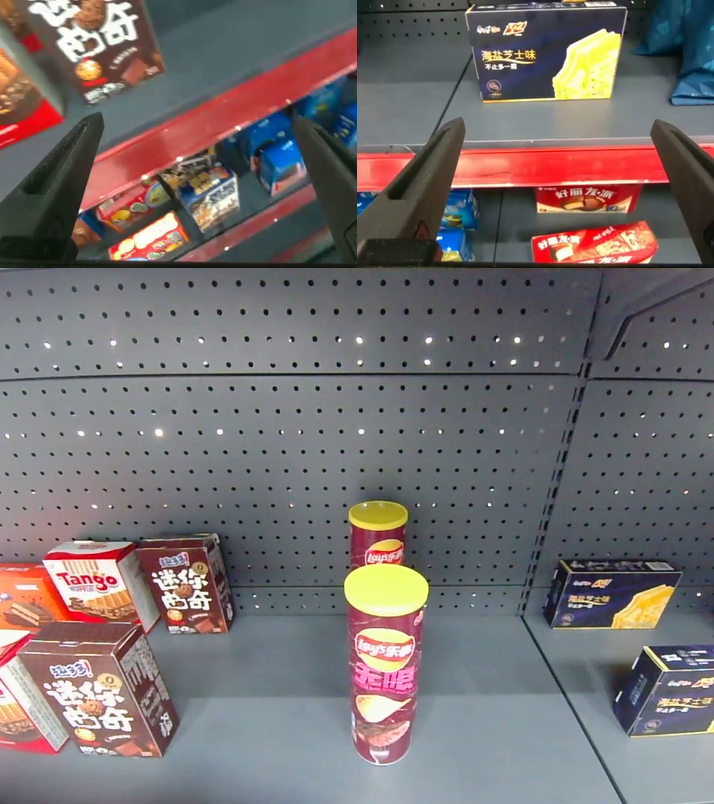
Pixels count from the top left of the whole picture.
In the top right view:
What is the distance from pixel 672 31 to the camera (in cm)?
37.3

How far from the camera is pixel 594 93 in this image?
324 millimetres

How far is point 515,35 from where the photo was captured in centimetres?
27.9

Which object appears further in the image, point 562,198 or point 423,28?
point 562,198

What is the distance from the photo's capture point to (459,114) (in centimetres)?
30.4

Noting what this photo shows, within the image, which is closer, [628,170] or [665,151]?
[665,151]

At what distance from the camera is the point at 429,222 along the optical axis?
0.083 meters

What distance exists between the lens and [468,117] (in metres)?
0.298

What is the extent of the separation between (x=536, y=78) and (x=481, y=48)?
7.5cm

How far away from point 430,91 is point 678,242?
634 millimetres

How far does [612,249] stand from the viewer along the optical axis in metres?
0.481

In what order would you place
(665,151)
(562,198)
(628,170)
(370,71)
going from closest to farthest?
(665,151)
(628,170)
(370,71)
(562,198)

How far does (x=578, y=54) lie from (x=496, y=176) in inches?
6.91

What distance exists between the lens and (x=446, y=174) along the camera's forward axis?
100 mm

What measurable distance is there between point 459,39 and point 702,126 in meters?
0.442

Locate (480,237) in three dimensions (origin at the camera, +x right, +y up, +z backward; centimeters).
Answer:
(-13.3, -25.4, -59.5)

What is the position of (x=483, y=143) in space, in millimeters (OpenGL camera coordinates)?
(-56, -10, -263)

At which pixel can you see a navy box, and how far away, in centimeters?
(547, 50), 29.2 centimeters
